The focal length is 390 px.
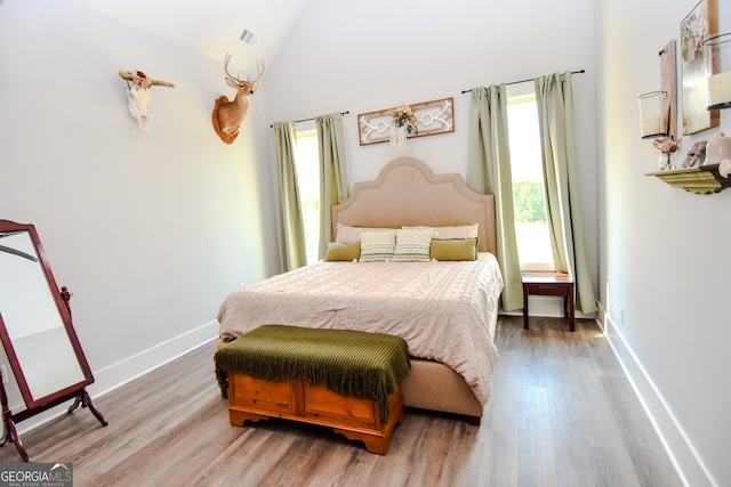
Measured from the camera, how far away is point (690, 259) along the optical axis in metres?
1.64

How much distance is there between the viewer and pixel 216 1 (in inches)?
144

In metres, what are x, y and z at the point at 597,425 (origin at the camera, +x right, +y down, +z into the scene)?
(1.24, 0.97, 2.10)

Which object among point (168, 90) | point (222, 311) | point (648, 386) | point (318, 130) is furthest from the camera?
point (318, 130)

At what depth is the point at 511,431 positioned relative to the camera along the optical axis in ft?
6.89

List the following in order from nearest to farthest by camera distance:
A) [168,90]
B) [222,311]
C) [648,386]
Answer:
1. [648,386]
2. [222,311]
3. [168,90]

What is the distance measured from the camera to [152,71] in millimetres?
3482

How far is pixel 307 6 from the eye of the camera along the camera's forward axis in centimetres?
457

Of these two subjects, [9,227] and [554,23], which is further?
[554,23]

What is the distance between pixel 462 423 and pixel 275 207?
3.67m

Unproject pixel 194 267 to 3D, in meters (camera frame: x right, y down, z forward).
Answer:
(-1.66, 0.23, 3.83)

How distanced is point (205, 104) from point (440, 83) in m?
2.44

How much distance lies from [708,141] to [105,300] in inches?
144

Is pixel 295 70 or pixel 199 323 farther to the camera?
pixel 295 70

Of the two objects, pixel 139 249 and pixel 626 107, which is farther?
pixel 139 249

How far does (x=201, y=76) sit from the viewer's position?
3984 mm

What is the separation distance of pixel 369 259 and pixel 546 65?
8.25 feet

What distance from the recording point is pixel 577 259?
3.69 m

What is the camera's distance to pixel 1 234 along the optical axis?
92.7 inches

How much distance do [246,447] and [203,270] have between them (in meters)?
2.21

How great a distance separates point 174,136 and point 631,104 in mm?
3636

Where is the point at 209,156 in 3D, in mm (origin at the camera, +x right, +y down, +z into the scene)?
(-1604, -893, 4051)

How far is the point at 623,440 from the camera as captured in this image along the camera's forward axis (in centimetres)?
196
